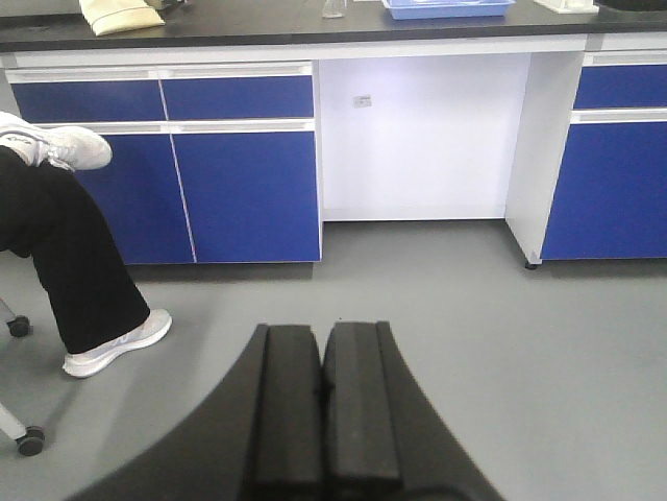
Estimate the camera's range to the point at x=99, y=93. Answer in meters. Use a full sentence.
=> The estimated depth of the point at x=99, y=93 from the camera is 1.34 meters.
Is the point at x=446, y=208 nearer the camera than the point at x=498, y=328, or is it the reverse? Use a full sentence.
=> Between the point at x=498, y=328 and the point at x=446, y=208, the nearer to the camera turns out to be the point at x=498, y=328.
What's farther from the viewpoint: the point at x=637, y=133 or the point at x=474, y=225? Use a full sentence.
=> Of the point at x=637, y=133 and the point at x=474, y=225, the one farther from the camera is the point at x=474, y=225.
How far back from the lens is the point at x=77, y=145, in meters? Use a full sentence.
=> The estimated depth of the point at x=77, y=145 from the camera is 1.20 meters.
